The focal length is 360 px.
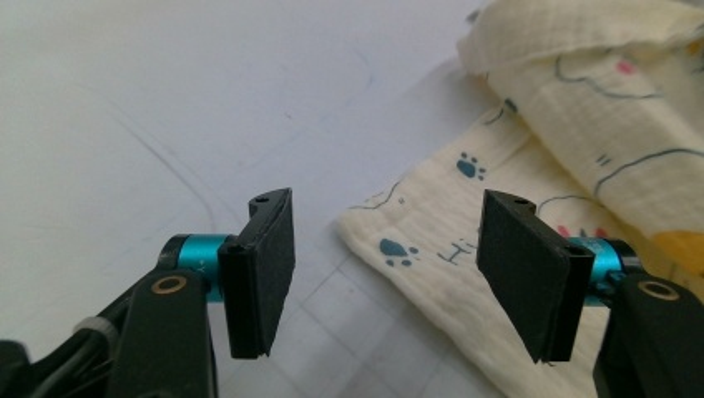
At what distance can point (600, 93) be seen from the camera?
0.166m

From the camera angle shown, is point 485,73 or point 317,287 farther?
point 485,73

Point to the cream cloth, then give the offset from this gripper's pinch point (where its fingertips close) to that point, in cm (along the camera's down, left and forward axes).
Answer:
(580, 125), offset (-4.3, -9.9, 5.7)

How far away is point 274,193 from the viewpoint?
0.099m

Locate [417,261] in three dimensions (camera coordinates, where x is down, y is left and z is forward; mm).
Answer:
(24, -26, 142)

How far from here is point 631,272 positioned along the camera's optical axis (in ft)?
0.229

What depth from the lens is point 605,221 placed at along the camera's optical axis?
0.526 feet

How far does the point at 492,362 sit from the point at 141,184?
0.149m

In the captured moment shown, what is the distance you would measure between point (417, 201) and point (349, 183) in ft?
0.103

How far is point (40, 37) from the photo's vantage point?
0.618 ft

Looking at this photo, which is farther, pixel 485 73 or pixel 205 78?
pixel 485 73

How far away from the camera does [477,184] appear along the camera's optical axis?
17.3 centimetres

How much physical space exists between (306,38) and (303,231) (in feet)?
0.459

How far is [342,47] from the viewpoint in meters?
0.226

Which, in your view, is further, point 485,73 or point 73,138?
point 485,73

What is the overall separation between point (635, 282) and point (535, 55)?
15.3 cm

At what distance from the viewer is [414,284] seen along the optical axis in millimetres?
135

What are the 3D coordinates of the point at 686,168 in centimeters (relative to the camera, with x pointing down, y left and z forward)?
(-1.2, -13.3, 14.2)
